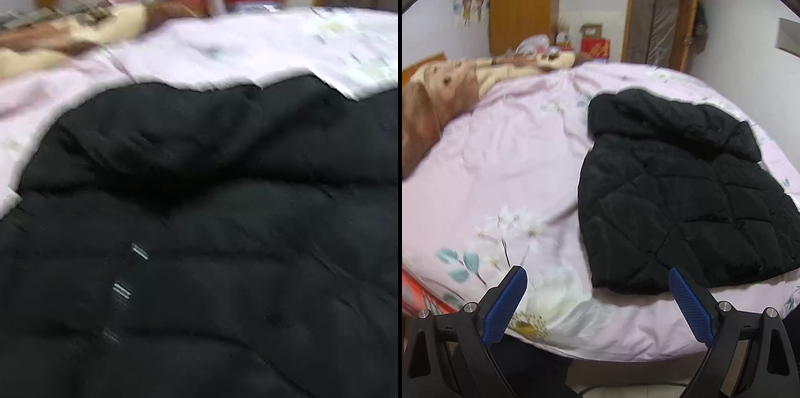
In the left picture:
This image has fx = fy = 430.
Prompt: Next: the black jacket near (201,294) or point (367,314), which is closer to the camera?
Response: point (367,314)

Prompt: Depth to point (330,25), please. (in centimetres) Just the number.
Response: 114.3

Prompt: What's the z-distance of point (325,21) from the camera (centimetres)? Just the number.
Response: 118.7

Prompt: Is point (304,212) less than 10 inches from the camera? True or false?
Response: False.

